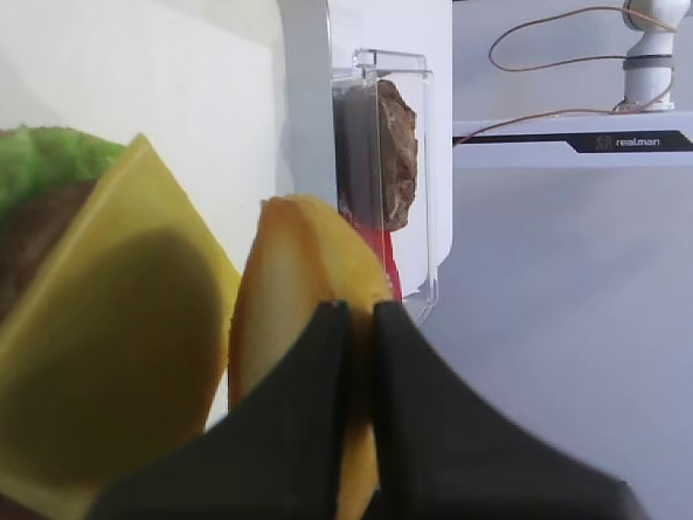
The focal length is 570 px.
> From where the camera stands, is the spot at (x=108, y=421) or the spot at (x=597, y=198) closer?
the spot at (x=108, y=421)
> the spot at (x=32, y=140) vs the spot at (x=444, y=56), which is further away
the spot at (x=444, y=56)
> How far do you reckon the spot at (x=577, y=244) is from the spot at (x=649, y=41)? Use centimetres.
about 82.4 cm
> For my depth test, please say which of the spot at (x=649, y=41) and the spot at (x=573, y=83) is the farther object.
the spot at (x=573, y=83)
